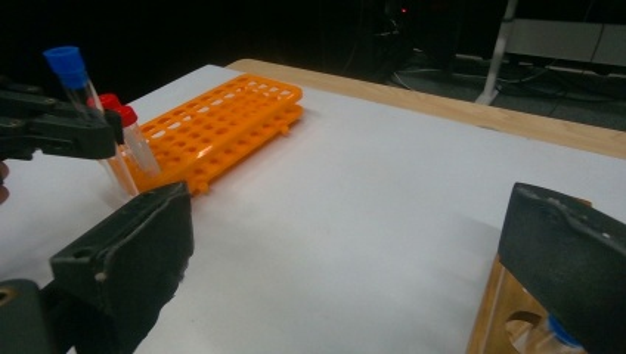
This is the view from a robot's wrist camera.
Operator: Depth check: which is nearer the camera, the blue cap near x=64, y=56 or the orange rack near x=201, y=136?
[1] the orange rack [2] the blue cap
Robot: 2
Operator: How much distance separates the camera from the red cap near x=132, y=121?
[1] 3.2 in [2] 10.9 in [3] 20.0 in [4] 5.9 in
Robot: 2
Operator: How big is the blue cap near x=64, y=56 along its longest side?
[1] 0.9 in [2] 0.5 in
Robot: 1
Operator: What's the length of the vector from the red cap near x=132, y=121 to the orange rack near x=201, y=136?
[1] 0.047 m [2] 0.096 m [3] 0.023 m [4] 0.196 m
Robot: 2
